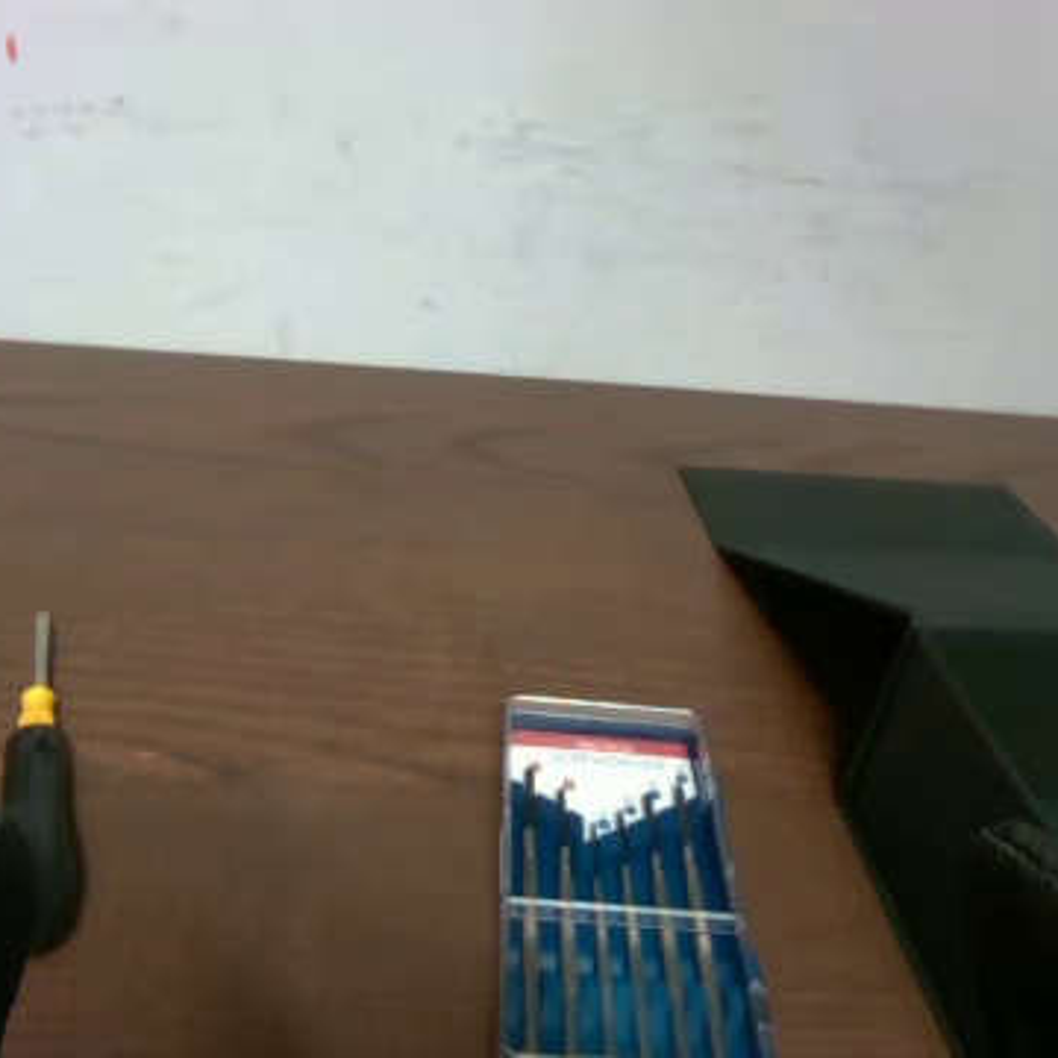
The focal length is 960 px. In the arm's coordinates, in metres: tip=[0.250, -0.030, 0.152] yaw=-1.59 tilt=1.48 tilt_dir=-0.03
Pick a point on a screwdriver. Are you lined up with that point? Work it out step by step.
Screwdriver: pixel (39, 759)
Where the gripper would land, going straight down: below the picture
Offset right in the picture: about -0.126 m
Offset up in the picture: about 0.147 m
Picture right, in the arm's axes = (cos(yaw), sin(yaw)) = (cos(-1.59), sin(-1.59)) = (-0.019, -1.000)
Picture up, in the arm's axes = (-sin(yaw), cos(yaw)) = (1.000, -0.019)
Move = offset right * picture right + offset up * picture up = -0.126 * (-0.019, -1.000) + 0.147 * (1.000, -0.019) = (0.149, 0.123) m
New position = tip + move = (0.250, -0.030) + (0.149, 0.123) = (0.399, 0.093) m
Length of the move = sqrt(0.149^2 + 0.123^2) = 0.193 m
Lined up (within 0.02 m)? 0.193 >= 0.02, so no
